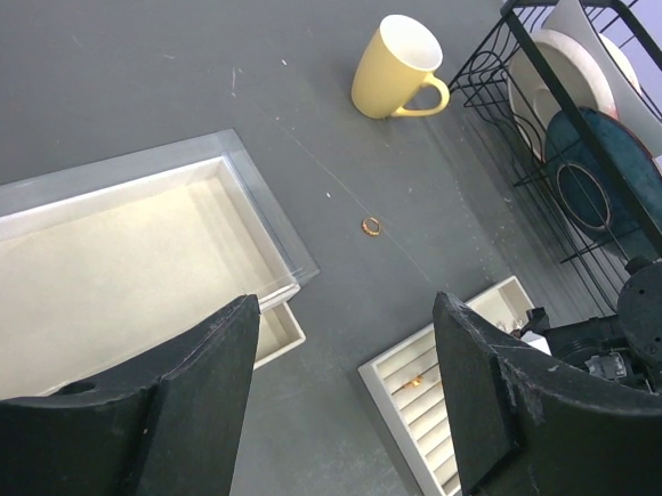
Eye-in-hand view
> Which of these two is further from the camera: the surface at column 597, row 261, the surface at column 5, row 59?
The surface at column 597, row 261 is farther.
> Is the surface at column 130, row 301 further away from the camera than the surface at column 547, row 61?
No
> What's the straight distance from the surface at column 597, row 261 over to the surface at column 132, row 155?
Somewhere around 60.5 centimetres.
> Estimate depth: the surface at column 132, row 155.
Estimated at 31.6 centimetres.
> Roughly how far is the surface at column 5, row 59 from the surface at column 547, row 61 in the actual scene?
It's about 57.5 centimetres.
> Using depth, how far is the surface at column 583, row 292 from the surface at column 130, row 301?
roughly 56.4 centimetres
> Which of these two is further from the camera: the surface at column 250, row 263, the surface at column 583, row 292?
That would be the surface at column 583, row 292.
